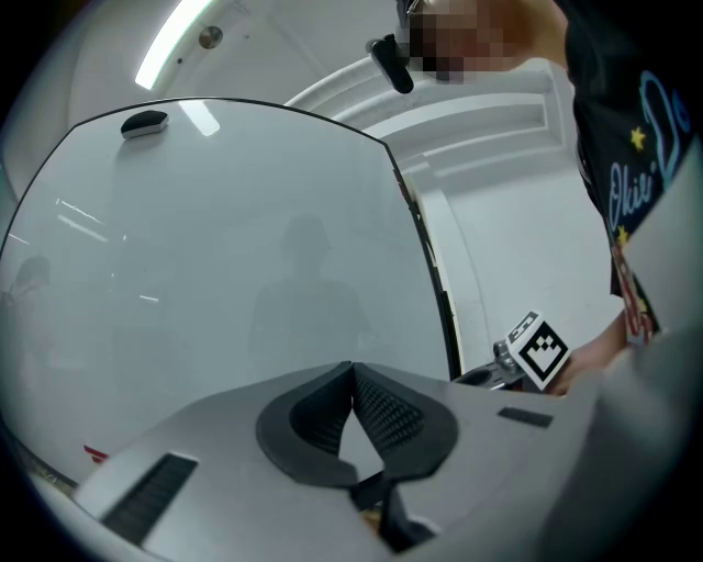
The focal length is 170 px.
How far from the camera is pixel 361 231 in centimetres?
32.1

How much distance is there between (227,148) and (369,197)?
32.5 cm

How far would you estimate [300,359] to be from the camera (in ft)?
0.666

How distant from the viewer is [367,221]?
33.8 cm

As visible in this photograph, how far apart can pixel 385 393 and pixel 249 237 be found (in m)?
0.249

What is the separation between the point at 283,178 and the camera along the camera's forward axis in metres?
0.273

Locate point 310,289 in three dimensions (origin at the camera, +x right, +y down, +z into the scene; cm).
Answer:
(-5.8, 1.3, 23.9)

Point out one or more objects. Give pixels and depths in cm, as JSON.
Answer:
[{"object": "whiteboard", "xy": [220, 254], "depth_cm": 19.1}]

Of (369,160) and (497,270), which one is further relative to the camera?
(497,270)

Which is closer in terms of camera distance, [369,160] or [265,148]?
[265,148]

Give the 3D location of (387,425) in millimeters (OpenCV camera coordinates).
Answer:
(18, 72, 65)

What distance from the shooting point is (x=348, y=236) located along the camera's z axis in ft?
0.990

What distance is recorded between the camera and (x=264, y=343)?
0.189 metres

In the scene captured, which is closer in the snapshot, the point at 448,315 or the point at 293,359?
the point at 293,359

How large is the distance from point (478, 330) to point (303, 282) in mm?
660

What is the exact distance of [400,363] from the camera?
0.272 meters

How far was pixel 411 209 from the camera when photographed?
1.443ft

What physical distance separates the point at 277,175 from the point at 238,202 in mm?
97
